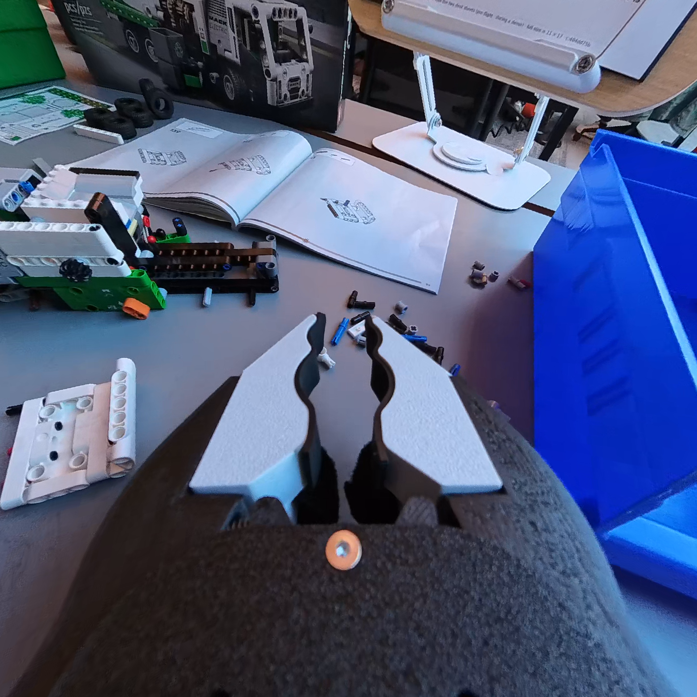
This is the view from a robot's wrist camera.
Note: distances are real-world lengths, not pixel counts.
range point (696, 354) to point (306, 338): 0.33 metres.
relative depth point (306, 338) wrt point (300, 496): -0.04 metres.
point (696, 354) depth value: 0.24 metres.
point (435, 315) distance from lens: 0.24 metres.
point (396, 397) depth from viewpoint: 0.09 metres.
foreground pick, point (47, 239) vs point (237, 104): Point (47, 239).
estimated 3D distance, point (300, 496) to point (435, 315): 0.17 metres.
